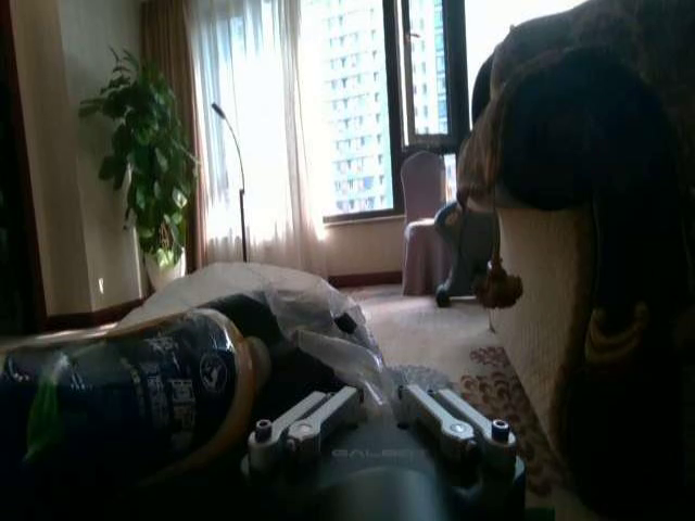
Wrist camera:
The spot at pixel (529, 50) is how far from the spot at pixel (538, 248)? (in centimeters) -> 60.5 centimeters.
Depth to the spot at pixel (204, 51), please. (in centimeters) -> 355.9 centimeters.
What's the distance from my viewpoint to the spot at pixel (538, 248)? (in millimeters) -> 855 millimeters.
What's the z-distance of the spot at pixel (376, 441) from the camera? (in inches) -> 6.0 inches.
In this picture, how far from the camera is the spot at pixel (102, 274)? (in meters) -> 2.976 meters.
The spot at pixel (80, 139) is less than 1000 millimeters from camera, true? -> No.
